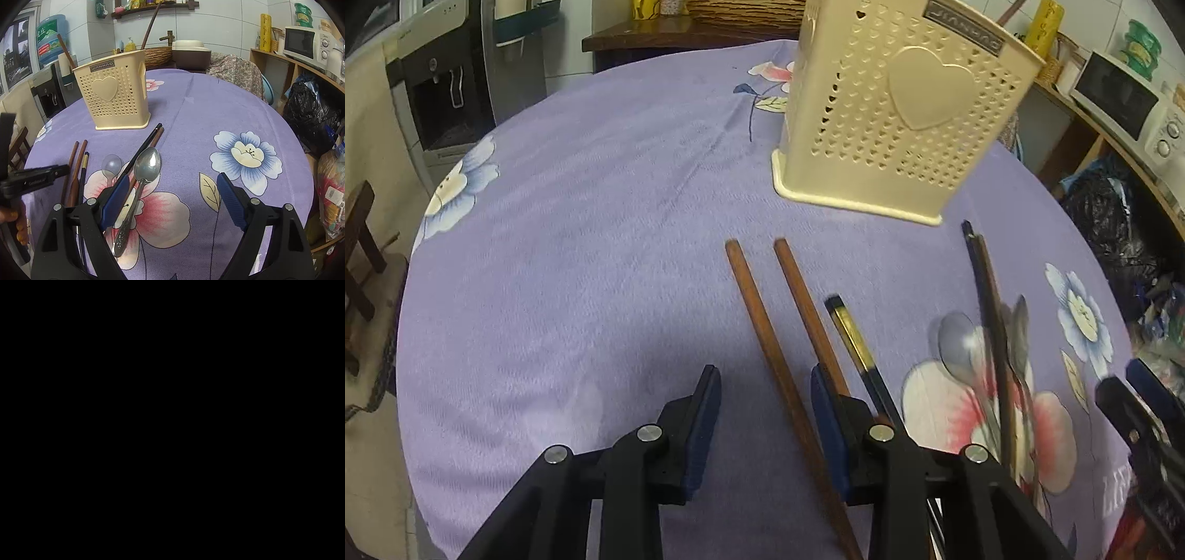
<question>I'm checking: pixel <80, 80> further than 100 mm from the camera? True or false?</question>
<answer>true</answer>
<question>For the cream perforated utensil holder @ <116, 95> and pixel <69, 195>, which is farther from the camera?</question>
<answer>the cream perforated utensil holder @ <116, 95></answer>
<question>Tell me the distance between the camera and pixel <190, 169>. (Unit: millimetres)</question>
<answer>193 mm</answer>
<question>Which of these is closer to the viewer: the purple flowered tabletop @ <216, 112> or the metal spoon @ <141, 183>?</question>
<answer>the metal spoon</answer>
<question>What's the depth of pixel <203, 79> in this frame (millimetres)?</question>
<answer>494 mm</answer>
<question>Is pixel <172, 116> more distant from the camera than 600 mm? True or false?</question>
<answer>false</answer>
<question>Let me check the distance from pixel <190, 169> to the purple flowered tabletop @ <216, 112>. (Unit: millimetres)</question>
<answer>178 mm</answer>
